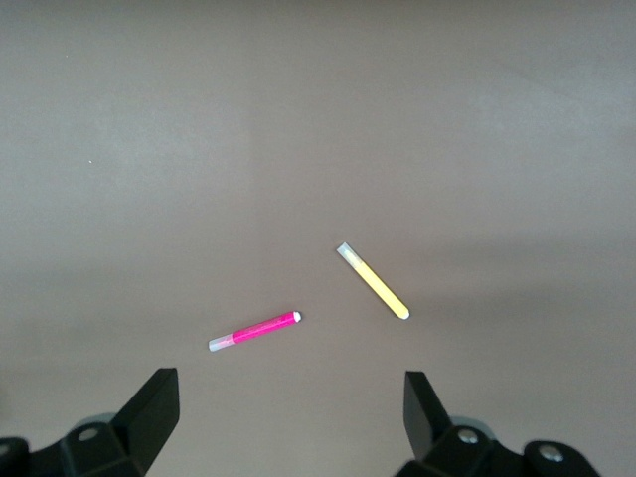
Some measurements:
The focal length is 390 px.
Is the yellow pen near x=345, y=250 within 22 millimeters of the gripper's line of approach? no
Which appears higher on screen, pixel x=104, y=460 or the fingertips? the fingertips
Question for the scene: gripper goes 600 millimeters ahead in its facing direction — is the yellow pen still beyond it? no
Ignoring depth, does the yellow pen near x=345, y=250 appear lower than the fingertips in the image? no
